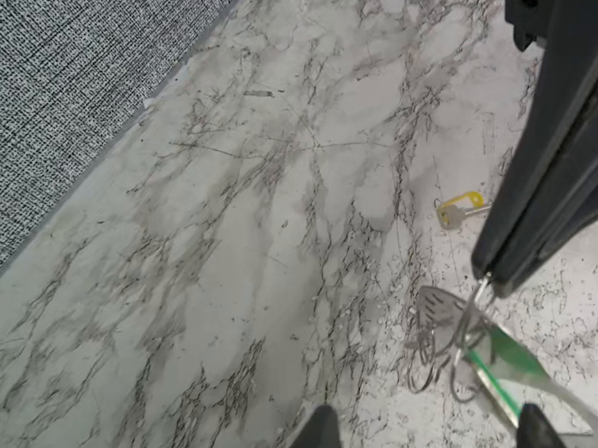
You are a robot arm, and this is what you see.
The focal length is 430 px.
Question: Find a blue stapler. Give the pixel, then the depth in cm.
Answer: The camera can't see the blue stapler from here.

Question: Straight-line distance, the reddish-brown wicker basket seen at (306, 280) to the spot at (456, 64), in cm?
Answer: I can't find the reddish-brown wicker basket in this picture.

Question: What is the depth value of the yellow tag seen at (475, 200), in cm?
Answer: 40.8 cm

